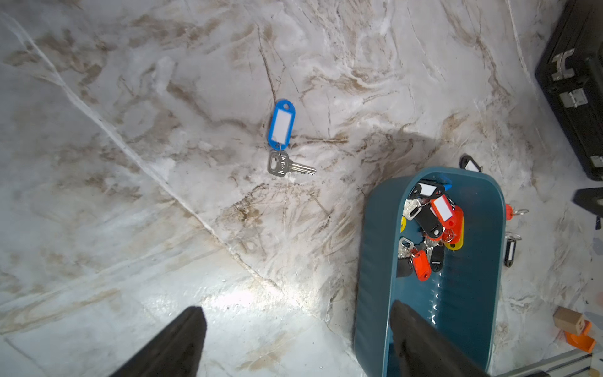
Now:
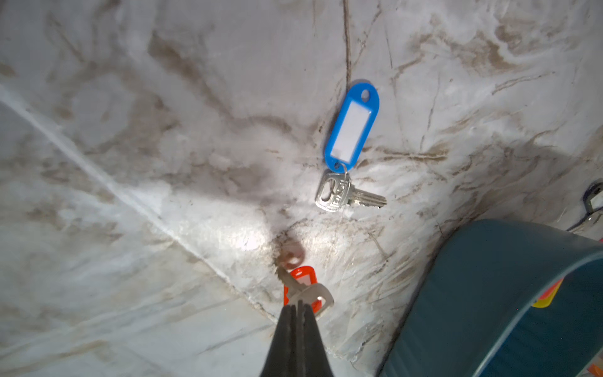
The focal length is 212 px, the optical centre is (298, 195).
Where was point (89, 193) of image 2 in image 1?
[125, 167]
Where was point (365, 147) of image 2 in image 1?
[292, 135]
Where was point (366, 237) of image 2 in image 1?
[308, 197]
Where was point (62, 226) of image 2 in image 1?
[105, 189]
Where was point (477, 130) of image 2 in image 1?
[362, 124]
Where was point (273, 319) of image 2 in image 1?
[250, 271]
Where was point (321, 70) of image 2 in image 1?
[259, 95]
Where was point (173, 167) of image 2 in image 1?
[177, 150]
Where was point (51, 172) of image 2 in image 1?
[106, 154]
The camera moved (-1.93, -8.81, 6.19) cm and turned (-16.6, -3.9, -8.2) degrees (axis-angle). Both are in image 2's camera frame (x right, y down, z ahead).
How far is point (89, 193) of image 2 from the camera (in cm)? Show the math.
Same point in image 1: (125, 167)
Lens distortion: small
Without the rotation = (125, 167) rotated by (16.6, 3.9, 8.2) degrees = (142, 78)
Shift in y = 78 - 193 = -115 px
Pixels from centre = 78 - 195 = -117 px
Depth = (focal length * move down - pixels from centre * move ahead) / shift = (212 * (-8.81) - (-117) * 6.19) / (-115) = (-1867.72 - (-724.23)) / (-115) = -1143.49 / (-115) = 9.9 cm
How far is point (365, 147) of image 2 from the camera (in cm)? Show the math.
Same point in image 1: (292, 135)
Lens distortion: small
Without the rotation = (292, 135) rotated by (16.6, 3.9, 8.2) degrees = (321, 61)
Shift in y = 61 - 147 = -86 px
Pixels from centre = 61 - 195 = -134 px
Depth = (focal length * move down - pixels from centre * move ahead) / shift = (212 * (-8.81) - (-134) * 6.19) / (-86) = (-1867.72 - (-829.46)) / (-86) = -1038.26 / (-86) = 12.1 cm
